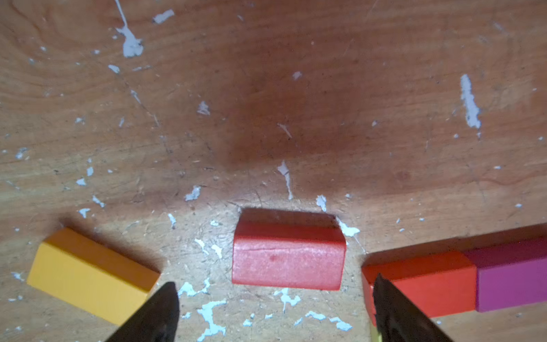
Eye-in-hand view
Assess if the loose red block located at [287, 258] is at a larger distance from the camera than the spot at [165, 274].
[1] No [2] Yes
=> 1
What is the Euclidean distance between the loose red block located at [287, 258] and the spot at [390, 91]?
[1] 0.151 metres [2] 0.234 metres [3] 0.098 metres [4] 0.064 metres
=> 3
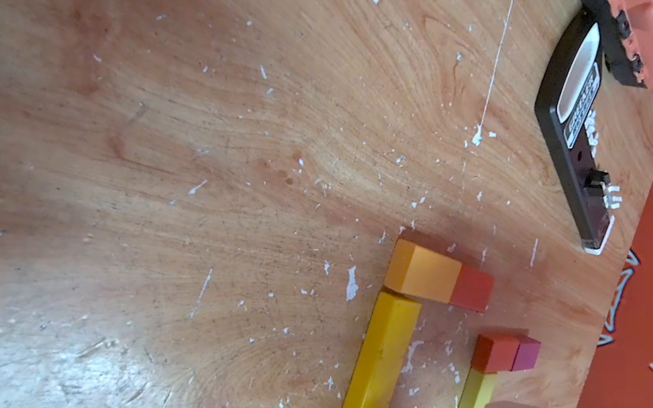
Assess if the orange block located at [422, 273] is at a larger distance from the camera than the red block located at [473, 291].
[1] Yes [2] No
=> 2
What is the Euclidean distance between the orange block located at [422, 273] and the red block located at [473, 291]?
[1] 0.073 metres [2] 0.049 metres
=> 1
